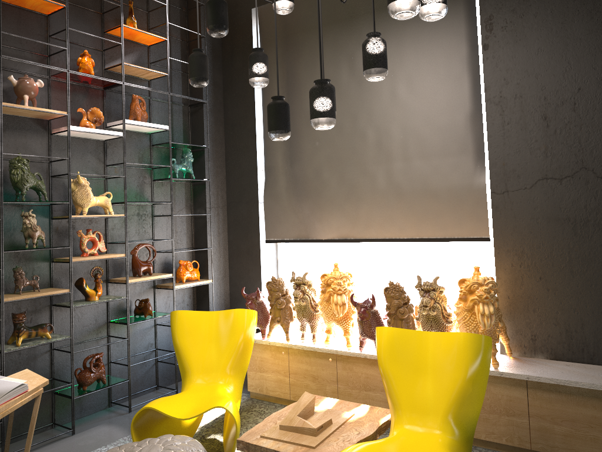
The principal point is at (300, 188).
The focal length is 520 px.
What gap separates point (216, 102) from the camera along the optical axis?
546cm

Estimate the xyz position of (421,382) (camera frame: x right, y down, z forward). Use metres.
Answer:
(0.66, 1.06, 2.85)

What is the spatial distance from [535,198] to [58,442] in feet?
12.4

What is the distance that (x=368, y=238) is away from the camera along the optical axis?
4527mm

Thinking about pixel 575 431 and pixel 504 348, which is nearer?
pixel 575 431

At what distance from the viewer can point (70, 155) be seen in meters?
4.27

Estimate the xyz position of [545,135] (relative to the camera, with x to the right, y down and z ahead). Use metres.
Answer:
(1.66, -0.36, 3.53)

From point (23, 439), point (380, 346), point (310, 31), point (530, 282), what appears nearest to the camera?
point (380, 346)

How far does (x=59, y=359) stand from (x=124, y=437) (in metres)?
0.84

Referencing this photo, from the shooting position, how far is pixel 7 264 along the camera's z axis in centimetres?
381

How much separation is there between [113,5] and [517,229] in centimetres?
390

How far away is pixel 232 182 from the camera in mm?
5445

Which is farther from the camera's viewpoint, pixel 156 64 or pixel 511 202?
pixel 156 64

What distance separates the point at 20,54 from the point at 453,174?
11.4ft

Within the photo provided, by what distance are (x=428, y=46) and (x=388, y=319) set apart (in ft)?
7.23

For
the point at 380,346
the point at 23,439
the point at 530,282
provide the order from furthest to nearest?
the point at 23,439 > the point at 530,282 > the point at 380,346

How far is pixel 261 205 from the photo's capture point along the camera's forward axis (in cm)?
527

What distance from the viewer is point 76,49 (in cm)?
437

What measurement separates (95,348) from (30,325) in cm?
61

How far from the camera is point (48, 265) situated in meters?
4.06

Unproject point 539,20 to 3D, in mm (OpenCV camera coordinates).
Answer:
(1634, -1146, 3565)

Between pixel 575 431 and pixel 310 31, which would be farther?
pixel 310 31

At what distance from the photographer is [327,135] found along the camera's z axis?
4.78 metres
